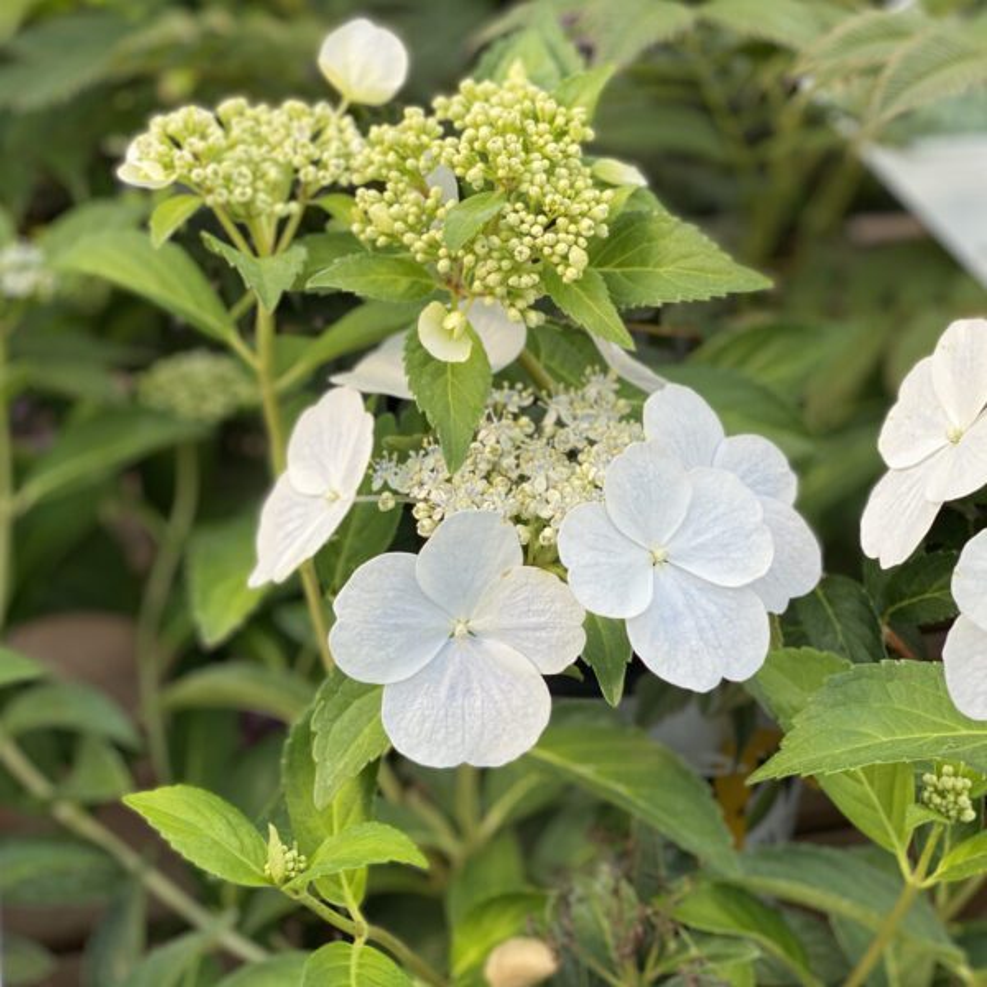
- real length of the small white flower cluster @ (522, 459) (cm): 4.4
- which farther the small white flower cluster @ (522, 459) vs the light green leaf @ (637, 780): light green leaf
- the white sterile floret @ (458, 644) width across (cm): 3.9
